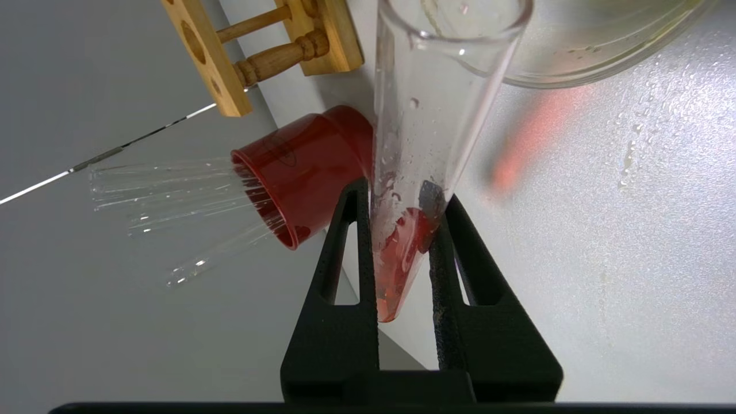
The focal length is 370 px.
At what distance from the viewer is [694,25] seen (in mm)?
105

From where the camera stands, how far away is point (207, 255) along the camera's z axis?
43.5cm

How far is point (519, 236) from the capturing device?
0.21 meters

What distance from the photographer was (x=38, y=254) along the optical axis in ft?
1.14

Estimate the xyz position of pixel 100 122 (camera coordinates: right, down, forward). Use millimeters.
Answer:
(-251, -78, 350)

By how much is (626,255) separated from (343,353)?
0.486ft

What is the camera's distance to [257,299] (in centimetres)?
48.5

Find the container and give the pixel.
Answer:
(593, 57)

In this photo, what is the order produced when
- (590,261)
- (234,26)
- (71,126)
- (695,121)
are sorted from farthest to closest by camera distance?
1. (71,126)
2. (234,26)
3. (590,261)
4. (695,121)

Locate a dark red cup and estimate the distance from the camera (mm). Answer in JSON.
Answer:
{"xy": [310, 167], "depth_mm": 242}

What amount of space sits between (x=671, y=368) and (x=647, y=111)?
12.8 cm

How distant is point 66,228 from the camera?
35.4cm

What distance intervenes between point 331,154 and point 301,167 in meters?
0.02

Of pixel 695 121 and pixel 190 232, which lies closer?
pixel 695 121

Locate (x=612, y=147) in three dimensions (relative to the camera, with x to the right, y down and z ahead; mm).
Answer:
(95, -22, 140)

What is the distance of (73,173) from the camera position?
0.35 metres

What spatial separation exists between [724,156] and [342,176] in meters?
0.19

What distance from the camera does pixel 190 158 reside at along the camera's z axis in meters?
0.40

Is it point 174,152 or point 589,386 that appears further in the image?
point 174,152
